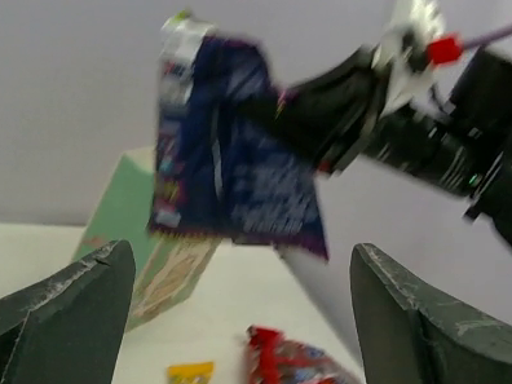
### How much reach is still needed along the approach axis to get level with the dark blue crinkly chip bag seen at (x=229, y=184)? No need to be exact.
Around 9 in to go.

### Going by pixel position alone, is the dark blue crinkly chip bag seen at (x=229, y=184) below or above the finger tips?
The dark blue crinkly chip bag seen at (x=229, y=184) appears above the finger tips in the image.

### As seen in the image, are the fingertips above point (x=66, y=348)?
Yep.

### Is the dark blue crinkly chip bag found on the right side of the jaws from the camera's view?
nope

